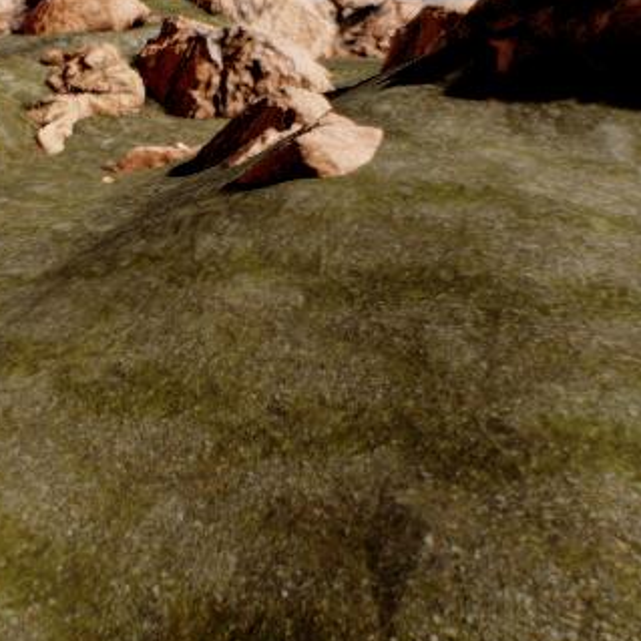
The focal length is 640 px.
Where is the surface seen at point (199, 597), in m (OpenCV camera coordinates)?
(-1.42, 3.05, 7.70)

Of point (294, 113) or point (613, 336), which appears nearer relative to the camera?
point (613, 336)

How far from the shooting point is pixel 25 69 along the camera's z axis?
108 feet

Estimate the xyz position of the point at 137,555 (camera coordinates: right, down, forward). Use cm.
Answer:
(-231, 285, 822)

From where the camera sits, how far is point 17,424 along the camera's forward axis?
33.1ft

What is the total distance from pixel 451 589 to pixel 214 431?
4.00 metres

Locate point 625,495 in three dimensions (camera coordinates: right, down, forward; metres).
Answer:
(3.05, 1.71, 7.80)

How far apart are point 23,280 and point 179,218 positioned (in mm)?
4280

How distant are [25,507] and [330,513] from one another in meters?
4.16

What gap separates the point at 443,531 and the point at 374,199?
812 cm

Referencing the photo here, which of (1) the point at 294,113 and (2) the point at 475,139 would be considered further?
(1) the point at 294,113

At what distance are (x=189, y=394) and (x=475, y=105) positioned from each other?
12.8 metres

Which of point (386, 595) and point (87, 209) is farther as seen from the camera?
point (87, 209)

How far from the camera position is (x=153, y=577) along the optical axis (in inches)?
314

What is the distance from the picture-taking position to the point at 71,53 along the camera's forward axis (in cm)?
3450

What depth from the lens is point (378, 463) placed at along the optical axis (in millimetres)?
8902

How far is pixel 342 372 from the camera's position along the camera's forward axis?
1050 cm

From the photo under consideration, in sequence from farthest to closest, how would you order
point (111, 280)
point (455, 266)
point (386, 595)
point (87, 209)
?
1. point (87, 209)
2. point (111, 280)
3. point (455, 266)
4. point (386, 595)

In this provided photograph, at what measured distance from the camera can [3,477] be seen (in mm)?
9187

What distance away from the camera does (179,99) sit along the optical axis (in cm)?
3545

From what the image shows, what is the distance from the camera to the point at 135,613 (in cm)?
760

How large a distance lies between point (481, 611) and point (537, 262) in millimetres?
6651

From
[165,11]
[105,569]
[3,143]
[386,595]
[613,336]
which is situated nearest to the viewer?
[386,595]
